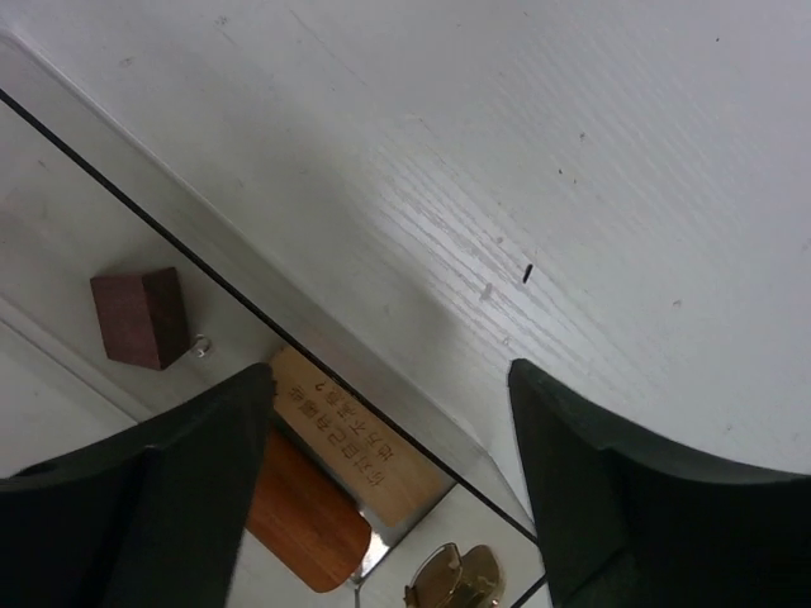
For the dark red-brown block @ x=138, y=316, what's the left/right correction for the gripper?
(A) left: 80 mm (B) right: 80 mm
(A) left: 80 mm
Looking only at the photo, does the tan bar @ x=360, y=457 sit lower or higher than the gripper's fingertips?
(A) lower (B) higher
(A) lower
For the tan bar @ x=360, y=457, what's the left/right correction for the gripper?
left: 12 mm
